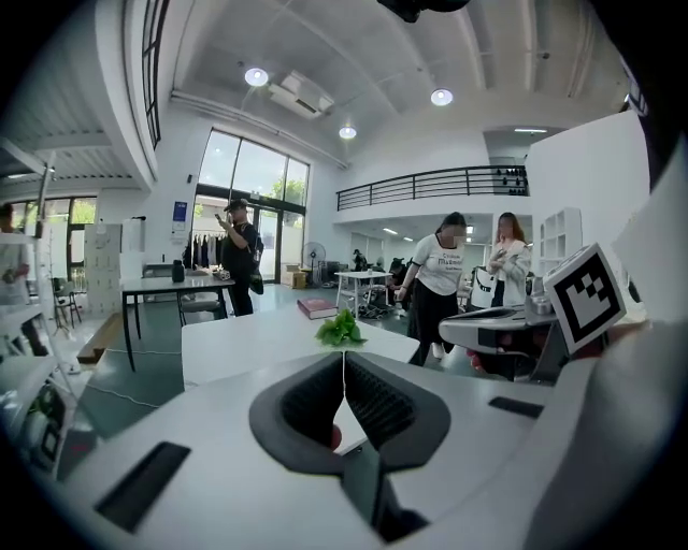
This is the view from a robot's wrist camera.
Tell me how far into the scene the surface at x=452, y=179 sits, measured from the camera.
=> 368.8 centimetres.
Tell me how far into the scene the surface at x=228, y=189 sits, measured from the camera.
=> 377.2 centimetres.
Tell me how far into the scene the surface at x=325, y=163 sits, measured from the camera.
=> 593.0 centimetres.
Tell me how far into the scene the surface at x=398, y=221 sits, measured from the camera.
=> 544.6 centimetres.
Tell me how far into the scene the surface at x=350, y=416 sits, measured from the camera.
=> 26.8 centimetres.
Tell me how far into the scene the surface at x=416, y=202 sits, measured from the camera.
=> 442.0 centimetres.
